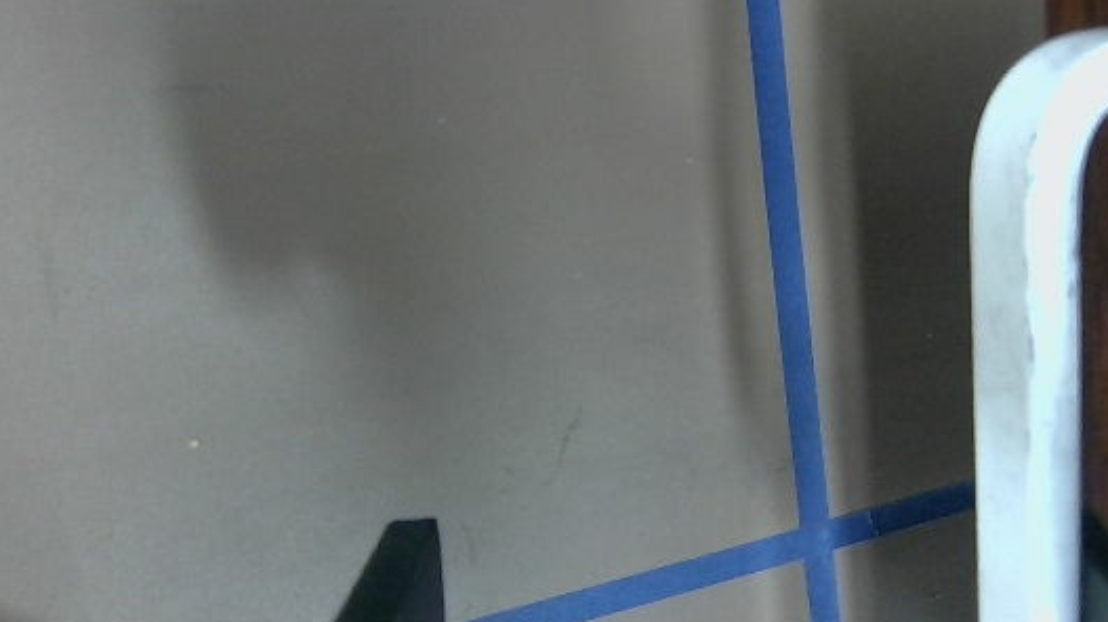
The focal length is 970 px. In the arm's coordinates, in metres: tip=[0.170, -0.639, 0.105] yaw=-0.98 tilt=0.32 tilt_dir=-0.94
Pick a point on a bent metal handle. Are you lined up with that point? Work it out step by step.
Bent metal handle: at (1029, 351)
Going straight down, the gripper lands at: (575, 362)
Error right in the picture ≈ 0.027 m
Error up in the picture ≈ 0.037 m
Picture right, in the arm's axes = (cos(yaw), sin(yaw)) = (cos(-0.98), sin(-0.98)) = (0.557, -0.830)
Picture up, in the arm's axes = (-sin(yaw), cos(yaw)) = (0.830, 0.557)
Move = error right × picture right + error up × picture up = 0.027 × (0.557, -0.830) + 0.037 × (0.830, 0.557) = (0.046, -0.002) m
Goal = tip + move = (0.170, -0.639) + (0.046, -0.002) = (0.216, -0.641) m
Length of the move = √(0.046² + (-0.002)²) = 0.046 m
Lined up (within 0.02 m)? 0.046 ≥ 0.02, so no
